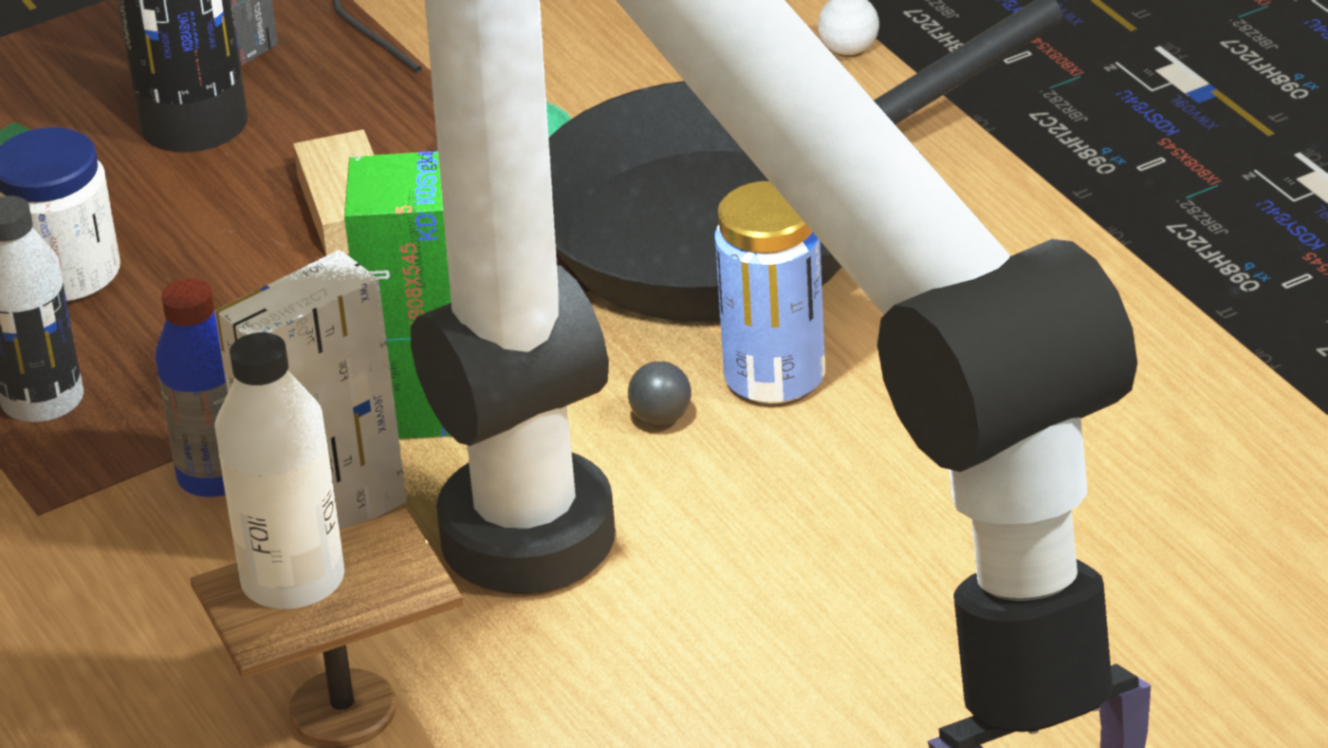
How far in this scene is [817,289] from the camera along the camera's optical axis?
2.339 m

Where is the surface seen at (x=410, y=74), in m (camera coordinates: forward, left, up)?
(2.700, 0.180, 0.212)

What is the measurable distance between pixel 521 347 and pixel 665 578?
7.16 inches

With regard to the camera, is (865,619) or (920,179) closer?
(920,179)

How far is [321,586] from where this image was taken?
2101 mm

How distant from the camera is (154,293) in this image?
8.225 feet

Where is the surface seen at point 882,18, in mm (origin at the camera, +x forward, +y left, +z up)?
(4168, -239, 388)

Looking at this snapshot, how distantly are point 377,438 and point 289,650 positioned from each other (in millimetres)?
234

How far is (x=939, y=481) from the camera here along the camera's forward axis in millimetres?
2306

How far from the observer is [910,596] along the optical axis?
222.4 centimetres

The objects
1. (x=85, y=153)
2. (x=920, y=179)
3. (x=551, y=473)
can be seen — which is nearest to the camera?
(x=920, y=179)

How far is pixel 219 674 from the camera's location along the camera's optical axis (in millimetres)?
2205

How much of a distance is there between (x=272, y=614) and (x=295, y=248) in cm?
49.1

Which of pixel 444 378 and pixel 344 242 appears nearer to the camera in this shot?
pixel 444 378

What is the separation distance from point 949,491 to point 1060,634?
560 mm

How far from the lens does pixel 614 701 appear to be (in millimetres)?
2167

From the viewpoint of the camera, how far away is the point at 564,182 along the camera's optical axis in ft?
8.346
